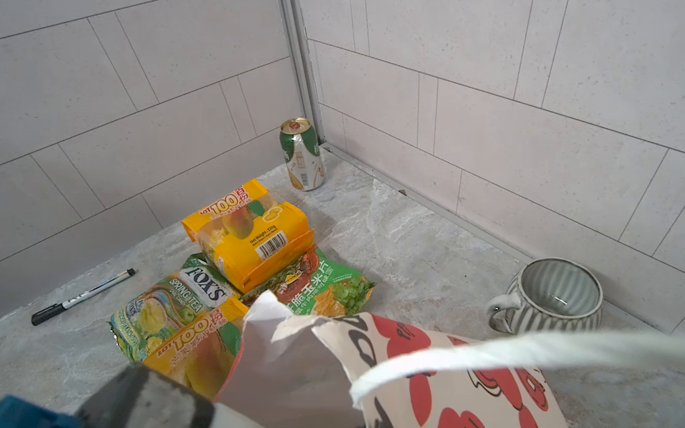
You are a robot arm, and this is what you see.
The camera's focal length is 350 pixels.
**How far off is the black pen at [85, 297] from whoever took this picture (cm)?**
56.6 centimeters.

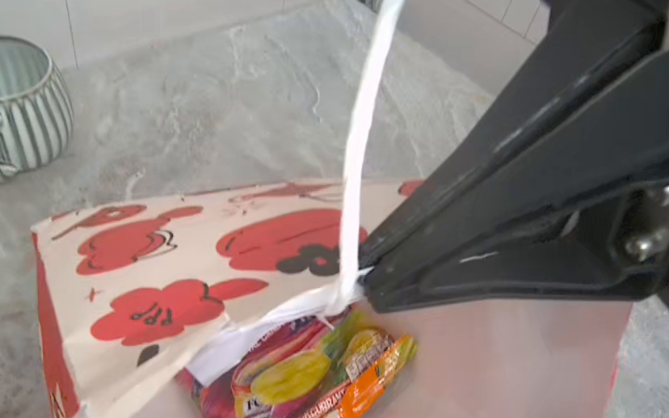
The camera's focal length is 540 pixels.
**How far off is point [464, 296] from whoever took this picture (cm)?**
16.7 centimeters.

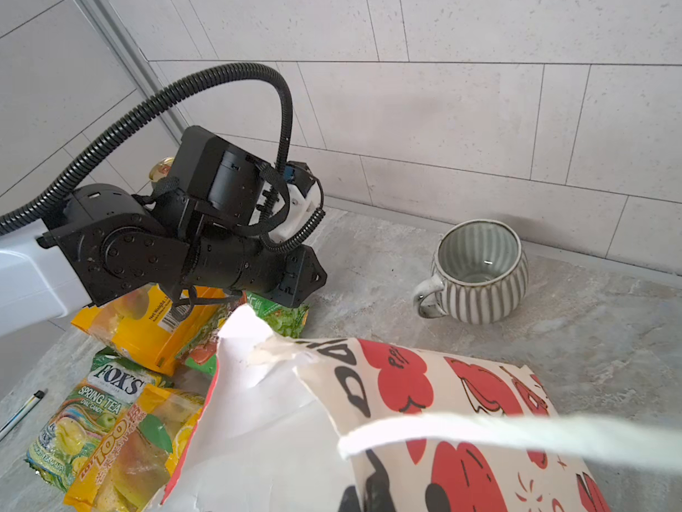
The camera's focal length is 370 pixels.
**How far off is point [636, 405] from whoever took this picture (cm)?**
31.4 centimeters.

